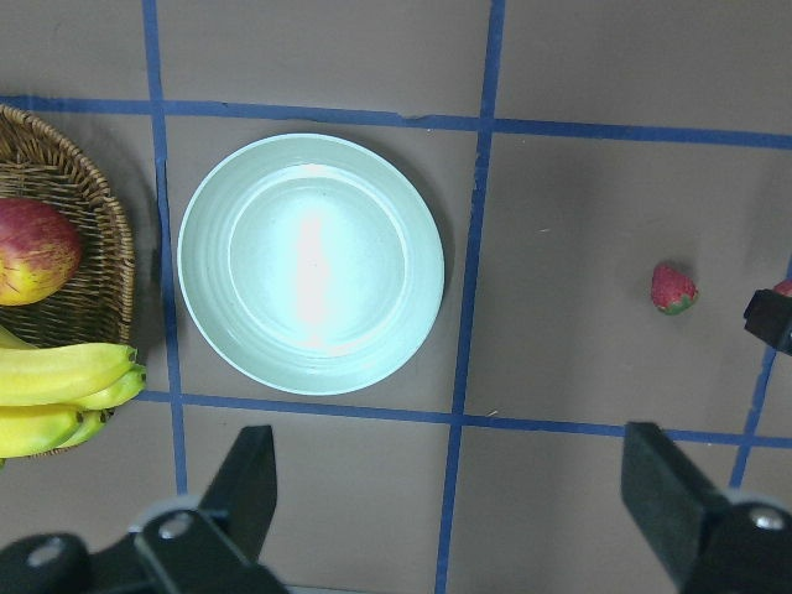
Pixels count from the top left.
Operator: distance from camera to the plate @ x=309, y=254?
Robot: About 0.438 m
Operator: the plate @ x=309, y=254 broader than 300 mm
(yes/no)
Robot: No
